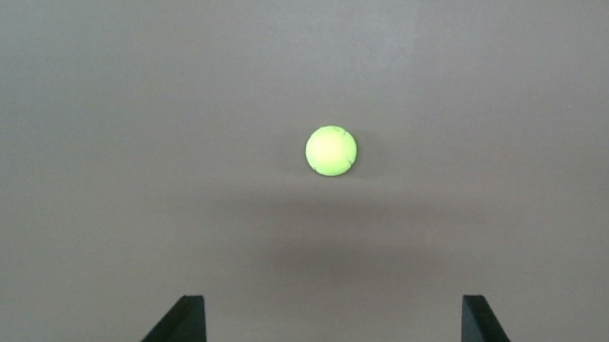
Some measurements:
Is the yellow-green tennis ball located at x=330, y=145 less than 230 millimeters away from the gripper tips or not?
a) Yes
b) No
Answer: b
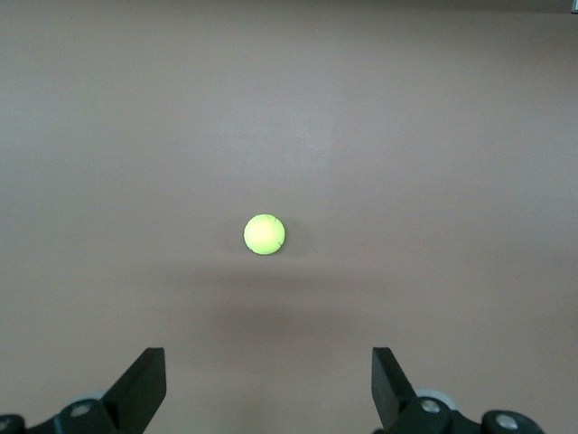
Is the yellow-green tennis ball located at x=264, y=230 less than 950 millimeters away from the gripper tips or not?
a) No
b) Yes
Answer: b
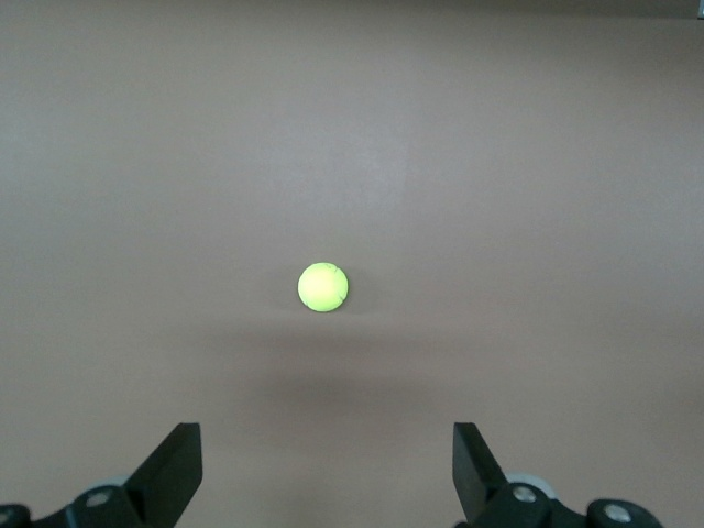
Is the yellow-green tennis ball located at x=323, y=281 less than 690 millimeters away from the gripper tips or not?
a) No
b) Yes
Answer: b
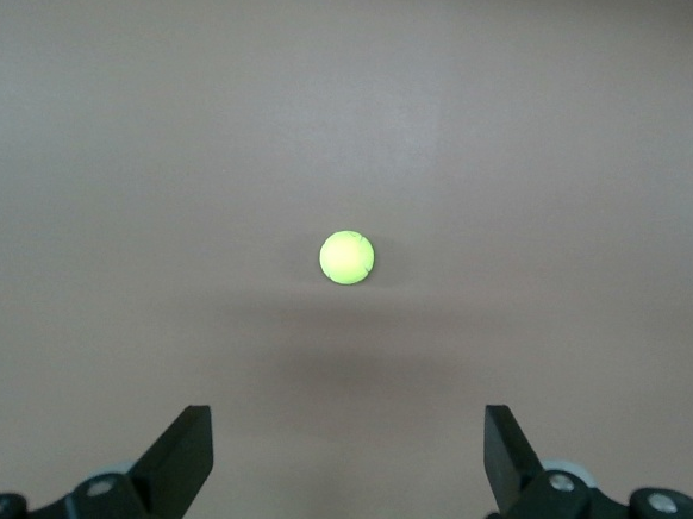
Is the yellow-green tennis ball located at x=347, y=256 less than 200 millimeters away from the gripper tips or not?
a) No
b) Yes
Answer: a
